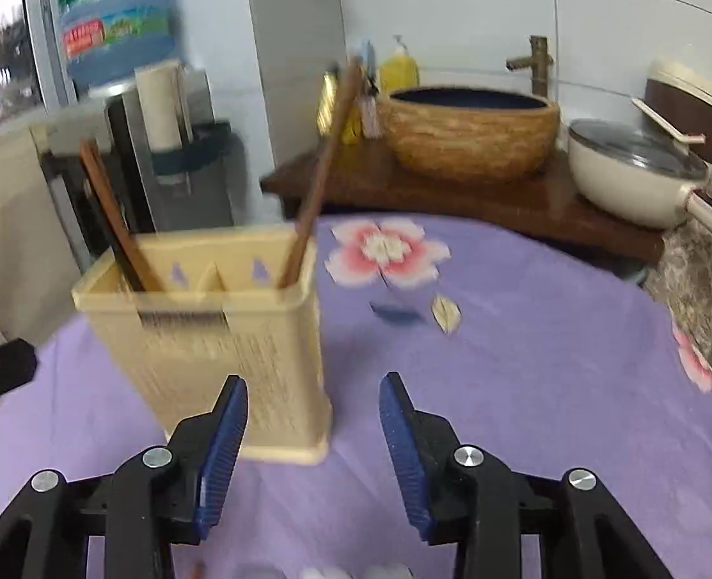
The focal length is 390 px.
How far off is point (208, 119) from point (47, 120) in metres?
0.42

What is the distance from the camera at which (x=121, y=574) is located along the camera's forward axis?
42 millimetres

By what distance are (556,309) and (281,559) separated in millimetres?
351

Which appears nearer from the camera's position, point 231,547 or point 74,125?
point 231,547

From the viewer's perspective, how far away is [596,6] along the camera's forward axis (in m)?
0.63

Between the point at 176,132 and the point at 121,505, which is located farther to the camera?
the point at 176,132

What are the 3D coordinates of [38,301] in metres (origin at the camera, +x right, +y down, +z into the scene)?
(-0.824, 0.037, 0.779)

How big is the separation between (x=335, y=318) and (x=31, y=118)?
944mm

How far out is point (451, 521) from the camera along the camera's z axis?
67 mm

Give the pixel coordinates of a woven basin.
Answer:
(469, 132)

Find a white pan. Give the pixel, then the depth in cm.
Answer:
(635, 170), 46.2 cm

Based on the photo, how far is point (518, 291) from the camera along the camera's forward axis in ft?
1.37

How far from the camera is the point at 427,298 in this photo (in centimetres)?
42.0

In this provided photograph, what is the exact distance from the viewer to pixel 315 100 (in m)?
0.91

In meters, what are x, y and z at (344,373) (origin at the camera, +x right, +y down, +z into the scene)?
(-0.010, 0.074, 0.343)

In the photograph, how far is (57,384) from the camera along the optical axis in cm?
32.3

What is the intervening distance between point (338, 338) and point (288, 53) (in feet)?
2.36

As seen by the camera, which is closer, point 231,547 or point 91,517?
point 91,517

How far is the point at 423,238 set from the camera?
1.727 feet
